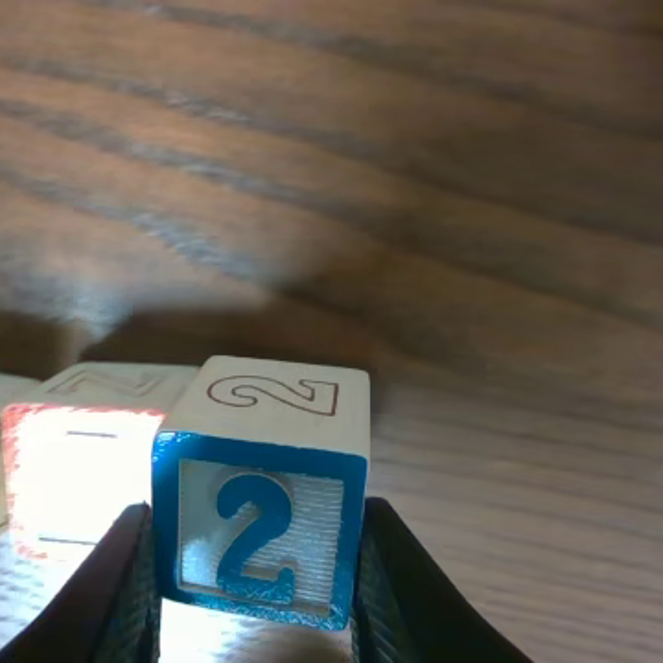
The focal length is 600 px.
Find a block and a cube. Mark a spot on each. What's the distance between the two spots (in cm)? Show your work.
Block: at (260, 450), depth ≈ 8.0 cm
Cube: at (85, 422), depth ≈ 10.2 cm
Difference across the image ≈ 2.9 cm
Depth difference = 10.2 − 8.0 = 2.2 cm
Distance = √(difference across the image² + depth difference²) = √(2.9² + 2.2²) = 3.6 cm
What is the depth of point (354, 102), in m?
0.12
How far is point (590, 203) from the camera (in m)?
0.11
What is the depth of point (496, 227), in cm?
11.5
